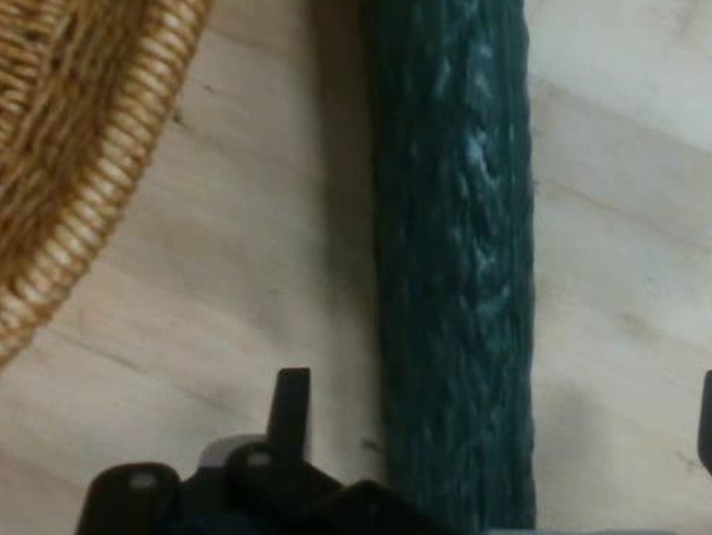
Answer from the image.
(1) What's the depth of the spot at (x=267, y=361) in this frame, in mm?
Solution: about 228 millimeters
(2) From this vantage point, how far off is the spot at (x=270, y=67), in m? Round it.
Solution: about 0.23 meters
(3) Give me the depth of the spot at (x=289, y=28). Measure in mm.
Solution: about 230 millimeters
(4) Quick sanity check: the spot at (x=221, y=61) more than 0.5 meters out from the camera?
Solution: nope
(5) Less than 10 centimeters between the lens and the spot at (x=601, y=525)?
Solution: nope
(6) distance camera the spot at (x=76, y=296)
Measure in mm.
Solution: about 226 millimeters
